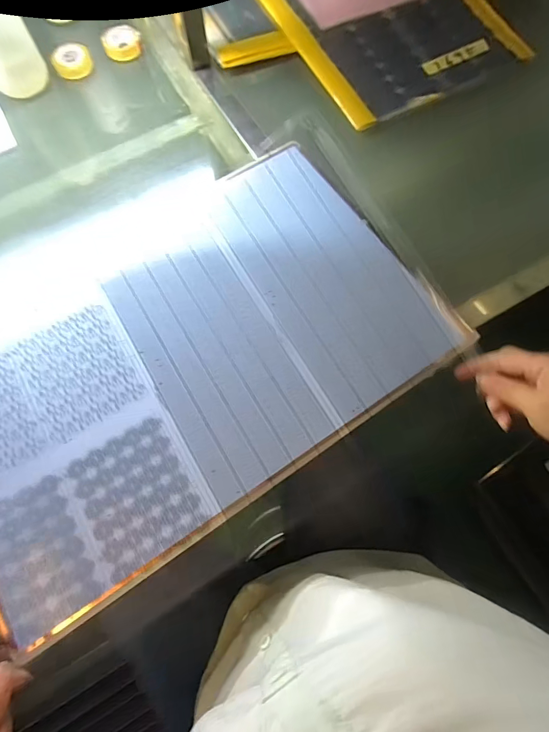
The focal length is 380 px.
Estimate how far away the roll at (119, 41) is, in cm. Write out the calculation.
Endpoints: (101, 43), (141, 43)
Physical size ≈ 5.7 cm
Size in the image = 141 − 101 = 40 px
Depth = focal length × physical size ÷ size in the image = 380 × 5.7 ÷ 40 = 54.1 cm
